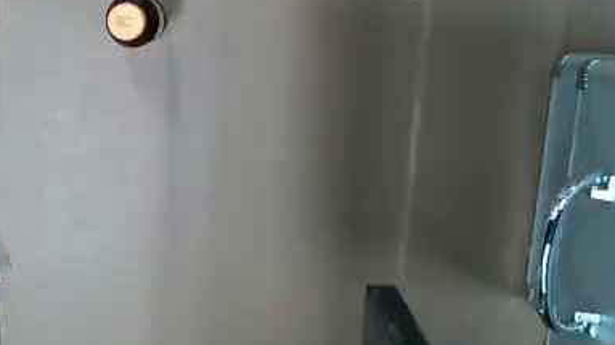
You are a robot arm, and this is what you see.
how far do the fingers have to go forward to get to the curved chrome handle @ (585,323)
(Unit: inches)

9.8

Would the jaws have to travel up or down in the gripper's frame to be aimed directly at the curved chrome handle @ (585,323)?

down

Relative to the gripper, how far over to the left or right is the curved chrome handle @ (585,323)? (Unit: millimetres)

251 to the right

